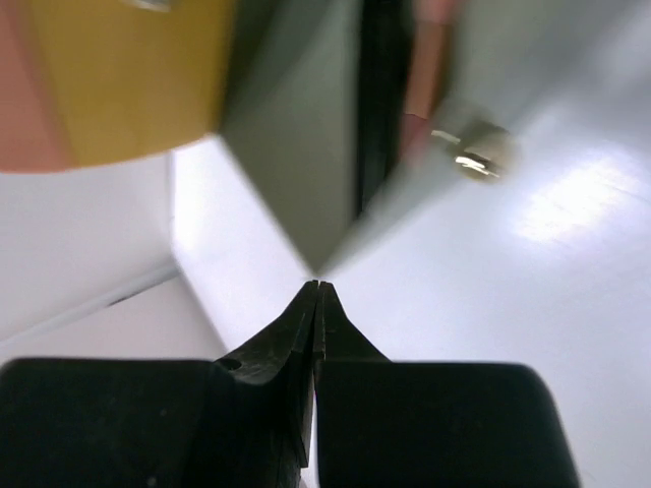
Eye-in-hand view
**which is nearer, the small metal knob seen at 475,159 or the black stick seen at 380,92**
The closer one is the small metal knob.

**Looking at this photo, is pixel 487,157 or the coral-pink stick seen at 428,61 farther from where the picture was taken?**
I think the coral-pink stick seen at 428,61.

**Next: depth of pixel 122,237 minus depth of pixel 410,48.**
Estimated 58.8 cm.

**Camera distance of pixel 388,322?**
About 34.8 cm.

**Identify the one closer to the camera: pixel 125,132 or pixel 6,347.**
Pixel 125,132.

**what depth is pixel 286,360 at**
It's about 7.8 cm away.

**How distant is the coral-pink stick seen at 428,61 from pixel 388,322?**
I'd say 22.7 cm.

